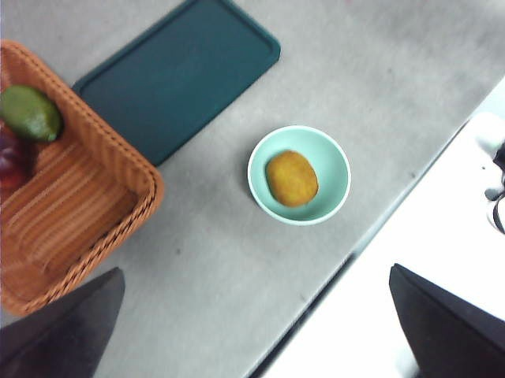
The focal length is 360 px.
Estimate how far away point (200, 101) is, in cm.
49.0
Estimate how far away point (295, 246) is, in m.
0.443
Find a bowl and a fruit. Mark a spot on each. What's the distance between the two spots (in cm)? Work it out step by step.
Bowl: at (335, 162), depth ≈ 43.5 cm
Fruit: at (290, 178), depth ≈ 42.2 cm
Offset in the image plane ≈ 5.9 cm
Depth offset = 43.5 − 42.2 = 1.3 cm
Total distance = √(offset in the image plane² + depth offset²) = √(5.9² + 1.3²) = 6.0 cm
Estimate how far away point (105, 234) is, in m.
0.424
